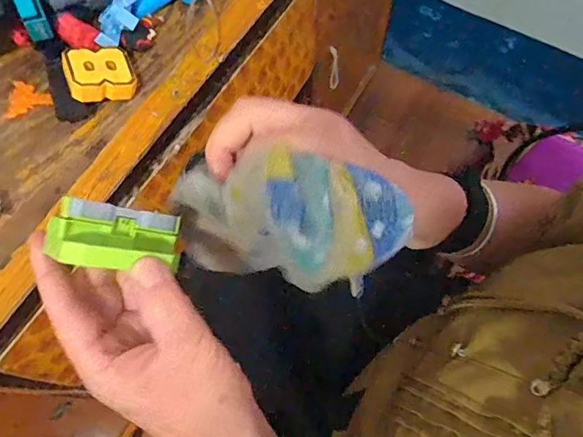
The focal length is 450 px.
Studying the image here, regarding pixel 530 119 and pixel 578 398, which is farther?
pixel 530 119

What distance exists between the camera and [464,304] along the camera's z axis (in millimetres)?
337

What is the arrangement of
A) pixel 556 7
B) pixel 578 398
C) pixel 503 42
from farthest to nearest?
pixel 503 42 > pixel 556 7 > pixel 578 398

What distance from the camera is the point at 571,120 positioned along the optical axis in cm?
138.1

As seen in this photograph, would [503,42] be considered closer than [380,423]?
No

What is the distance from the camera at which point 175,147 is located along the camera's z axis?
0.477m

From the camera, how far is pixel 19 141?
0.440 meters

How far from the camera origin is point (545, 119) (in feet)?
4.640

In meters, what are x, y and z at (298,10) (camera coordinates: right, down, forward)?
(0.008, -0.264, 0.576)

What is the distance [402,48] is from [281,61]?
957mm

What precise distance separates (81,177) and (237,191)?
257 millimetres

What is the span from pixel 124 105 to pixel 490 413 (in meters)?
0.409

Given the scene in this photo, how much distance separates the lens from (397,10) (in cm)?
132.6

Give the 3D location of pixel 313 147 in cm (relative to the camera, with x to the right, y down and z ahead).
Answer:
(1.2, -3.8, 24.2)

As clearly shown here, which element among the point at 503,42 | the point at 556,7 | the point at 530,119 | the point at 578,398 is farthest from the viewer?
the point at 530,119

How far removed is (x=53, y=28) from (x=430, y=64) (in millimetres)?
1236

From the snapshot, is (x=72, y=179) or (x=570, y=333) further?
(x=72, y=179)

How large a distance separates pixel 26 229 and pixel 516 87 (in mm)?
1408

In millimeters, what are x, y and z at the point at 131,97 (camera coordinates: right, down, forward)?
(-161, -122, 459)

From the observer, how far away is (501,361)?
278 mm

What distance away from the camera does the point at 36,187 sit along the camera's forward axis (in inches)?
16.57

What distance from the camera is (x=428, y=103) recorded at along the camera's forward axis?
1.545 metres

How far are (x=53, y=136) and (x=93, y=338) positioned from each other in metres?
0.281
